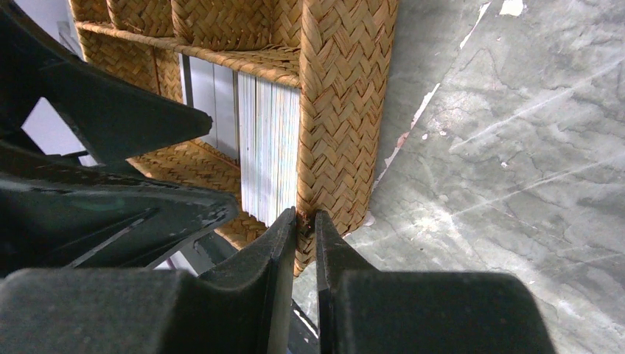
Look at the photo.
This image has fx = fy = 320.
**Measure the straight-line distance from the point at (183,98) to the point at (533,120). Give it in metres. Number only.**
0.267

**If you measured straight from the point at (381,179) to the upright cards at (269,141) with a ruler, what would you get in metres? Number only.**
0.067

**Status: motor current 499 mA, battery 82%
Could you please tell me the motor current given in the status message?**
499 mA

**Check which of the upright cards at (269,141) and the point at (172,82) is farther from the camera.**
point at (172,82)

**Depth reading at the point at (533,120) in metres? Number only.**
0.123

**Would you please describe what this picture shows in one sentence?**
Black gripper parts are close to a brown woven shelf unit holding a row of thin white items, with a worn grey floor beside it.

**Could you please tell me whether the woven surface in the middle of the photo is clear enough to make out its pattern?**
Yes, it is lit well enough and sharp enough for the weave pattern to be seen clearly.

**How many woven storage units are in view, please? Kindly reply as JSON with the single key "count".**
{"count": 1}

